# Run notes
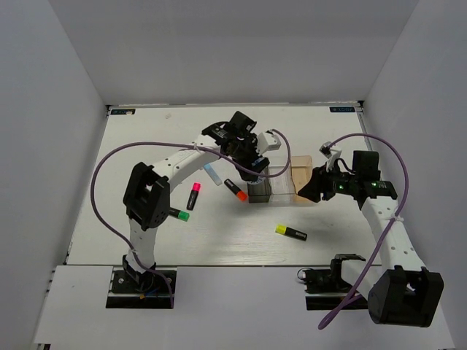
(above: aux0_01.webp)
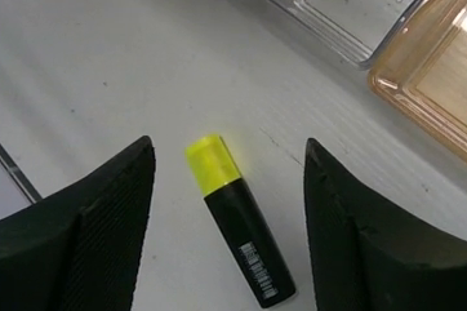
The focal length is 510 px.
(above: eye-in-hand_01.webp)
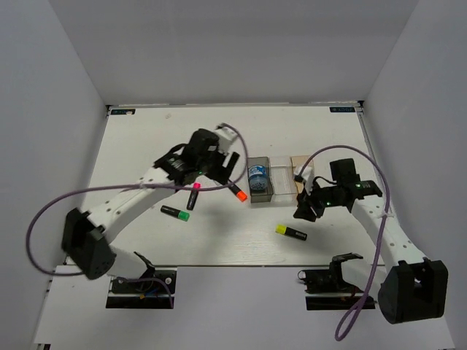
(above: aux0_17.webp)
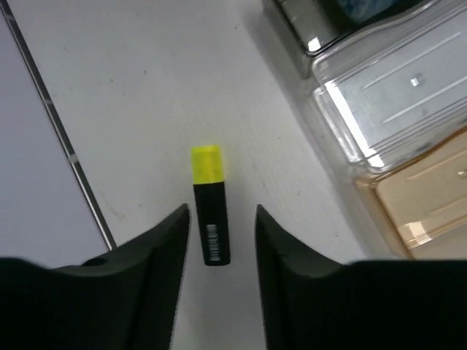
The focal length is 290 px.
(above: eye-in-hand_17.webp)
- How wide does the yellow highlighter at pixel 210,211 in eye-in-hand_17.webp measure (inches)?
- 1.0 in
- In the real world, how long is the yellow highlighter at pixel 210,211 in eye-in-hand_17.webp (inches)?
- 4.1 in
